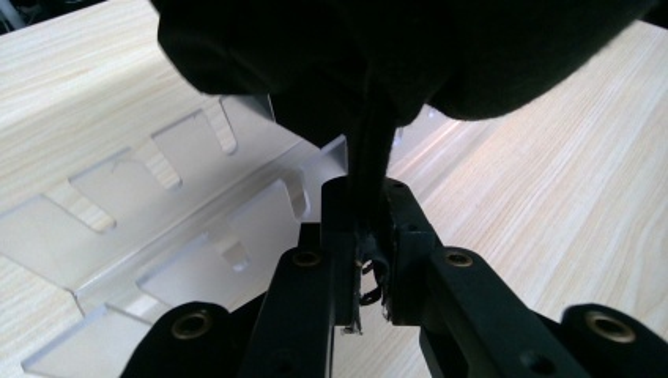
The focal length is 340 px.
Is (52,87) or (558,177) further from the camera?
(52,87)

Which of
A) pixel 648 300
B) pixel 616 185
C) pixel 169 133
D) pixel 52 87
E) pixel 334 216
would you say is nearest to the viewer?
pixel 334 216

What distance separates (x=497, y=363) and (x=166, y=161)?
17.3 cm

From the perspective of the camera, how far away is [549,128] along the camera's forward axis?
0.27m

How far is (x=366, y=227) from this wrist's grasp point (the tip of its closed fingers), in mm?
23

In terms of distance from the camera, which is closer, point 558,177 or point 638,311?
point 638,311

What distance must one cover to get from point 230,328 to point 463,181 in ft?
0.69

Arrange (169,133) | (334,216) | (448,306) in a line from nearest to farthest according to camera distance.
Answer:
1. (448,306)
2. (334,216)
3. (169,133)

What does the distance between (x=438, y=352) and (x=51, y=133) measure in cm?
31.9

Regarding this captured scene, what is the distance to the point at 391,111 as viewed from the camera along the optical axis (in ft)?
0.23

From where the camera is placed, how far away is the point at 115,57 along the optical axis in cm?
32.4

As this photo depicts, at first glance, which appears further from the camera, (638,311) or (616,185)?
(616,185)

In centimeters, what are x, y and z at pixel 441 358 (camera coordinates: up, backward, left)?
(-3.5, -7.0, -2.2)

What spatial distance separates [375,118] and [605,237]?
21.6 centimetres

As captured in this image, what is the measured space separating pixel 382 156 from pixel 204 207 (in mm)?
163

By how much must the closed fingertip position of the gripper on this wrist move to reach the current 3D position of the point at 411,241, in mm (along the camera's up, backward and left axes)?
(-4, 37, -8)

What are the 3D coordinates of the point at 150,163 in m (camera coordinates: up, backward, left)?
(0.013, -0.169, 0.091)

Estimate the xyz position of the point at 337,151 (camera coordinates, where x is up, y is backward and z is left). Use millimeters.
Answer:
(18, -162, -2)

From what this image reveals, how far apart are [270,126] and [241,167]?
0.104ft

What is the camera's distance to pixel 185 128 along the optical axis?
0.17 m

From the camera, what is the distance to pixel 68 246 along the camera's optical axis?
0.530ft

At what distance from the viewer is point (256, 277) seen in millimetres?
170

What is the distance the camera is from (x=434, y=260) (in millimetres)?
73

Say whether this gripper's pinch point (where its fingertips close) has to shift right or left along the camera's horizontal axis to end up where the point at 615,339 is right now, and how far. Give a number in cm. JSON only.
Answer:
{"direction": "right", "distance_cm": 3.5}

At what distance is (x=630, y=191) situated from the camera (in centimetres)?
23.2

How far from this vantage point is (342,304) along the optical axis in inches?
3.19

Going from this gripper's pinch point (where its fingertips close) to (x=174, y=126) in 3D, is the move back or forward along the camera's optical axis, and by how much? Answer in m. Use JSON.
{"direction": "forward", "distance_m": 0.054}
